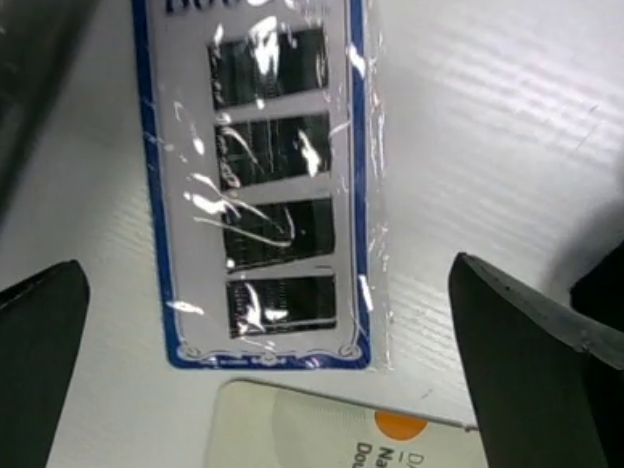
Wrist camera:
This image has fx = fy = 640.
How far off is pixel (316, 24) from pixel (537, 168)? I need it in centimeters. Approximately 9.7 centimeters.
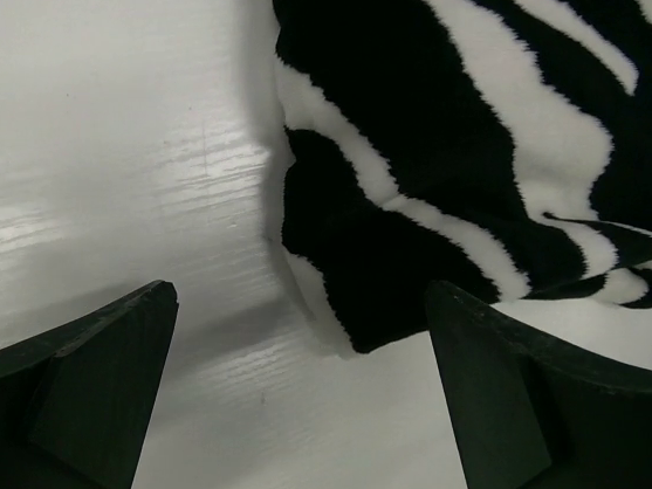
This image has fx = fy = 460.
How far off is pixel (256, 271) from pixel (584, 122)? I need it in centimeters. Approximately 16.6 centimeters.
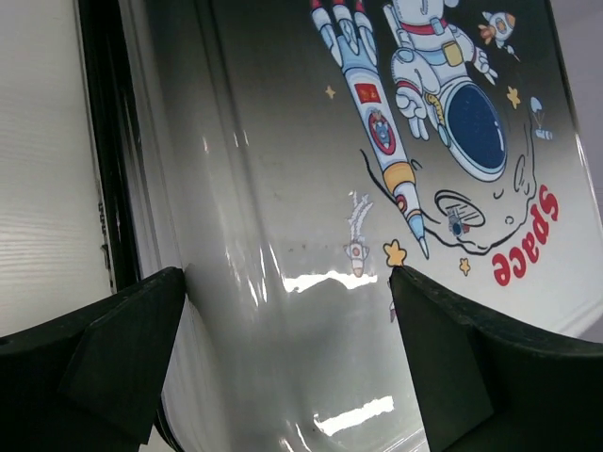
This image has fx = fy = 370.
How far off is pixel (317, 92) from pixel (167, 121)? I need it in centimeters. Approximately 6.9 centimeters.
